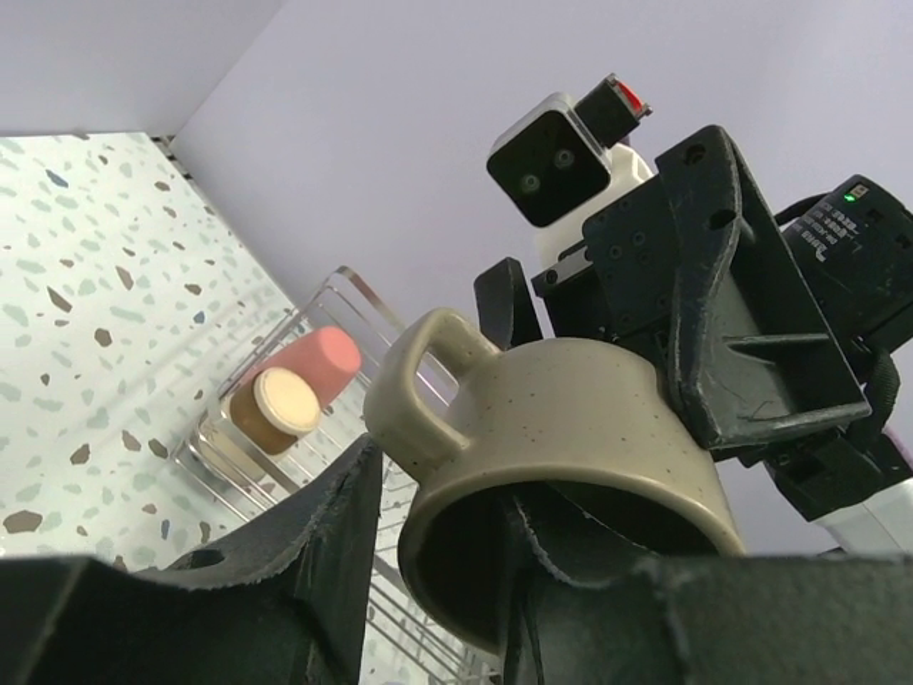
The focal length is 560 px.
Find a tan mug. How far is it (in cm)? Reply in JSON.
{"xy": [565, 413], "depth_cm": 9.9}
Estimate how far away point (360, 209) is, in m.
0.727
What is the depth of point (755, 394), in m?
0.132
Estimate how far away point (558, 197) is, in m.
0.243
